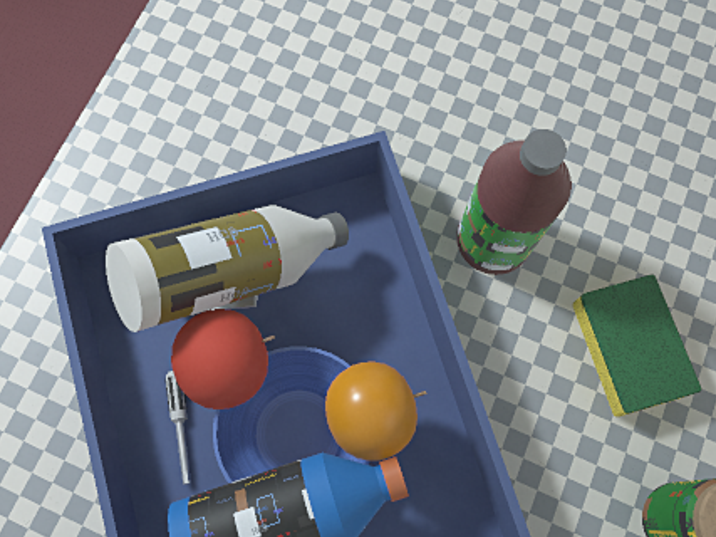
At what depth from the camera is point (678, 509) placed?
0.635 metres

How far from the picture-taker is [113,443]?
69.5 cm

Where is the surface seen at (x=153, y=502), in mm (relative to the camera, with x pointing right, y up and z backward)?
(-170, -194, -705)

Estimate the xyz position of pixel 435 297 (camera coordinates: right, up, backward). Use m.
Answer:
(0.063, -0.024, -0.684)

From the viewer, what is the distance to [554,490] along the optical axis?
28.24 inches

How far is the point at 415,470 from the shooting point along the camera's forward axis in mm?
716

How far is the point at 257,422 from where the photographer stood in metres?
0.720

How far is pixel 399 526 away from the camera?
0.704m

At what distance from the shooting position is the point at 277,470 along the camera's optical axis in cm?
62.5

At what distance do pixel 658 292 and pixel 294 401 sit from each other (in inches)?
12.94

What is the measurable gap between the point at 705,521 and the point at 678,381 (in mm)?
141

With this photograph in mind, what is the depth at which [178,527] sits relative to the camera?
601mm

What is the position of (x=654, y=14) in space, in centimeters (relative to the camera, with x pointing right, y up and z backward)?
(30.3, 25.9, -84.8)

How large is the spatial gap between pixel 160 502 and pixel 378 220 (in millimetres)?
309

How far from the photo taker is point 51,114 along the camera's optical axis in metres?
1.791
